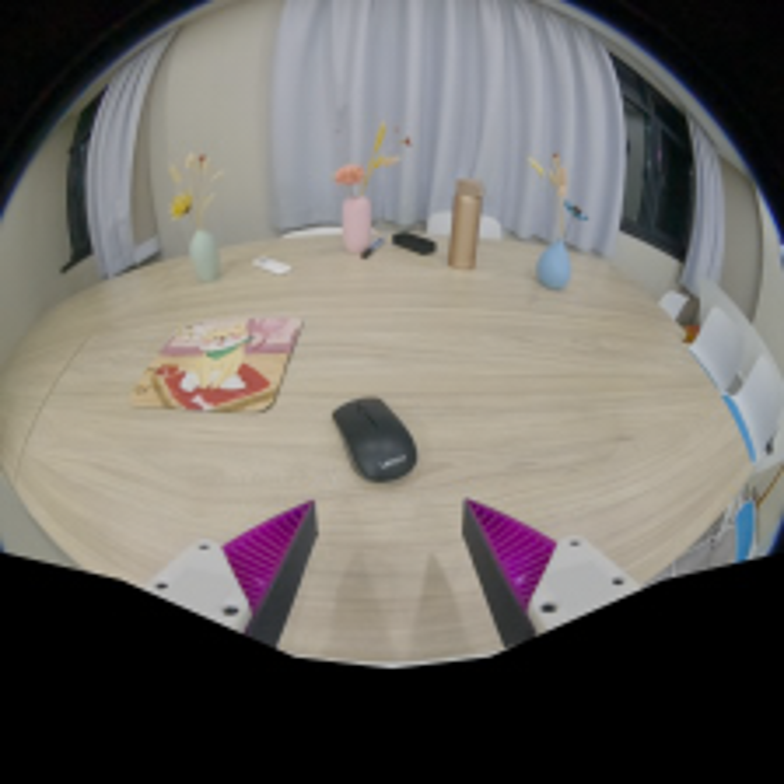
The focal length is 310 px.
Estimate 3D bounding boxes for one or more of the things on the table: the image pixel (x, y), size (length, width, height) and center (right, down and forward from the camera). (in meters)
black computer mouse: [376, 442]; [0.092, 0.054, 0.032]; [-0.020, 0.047, 0.292] m

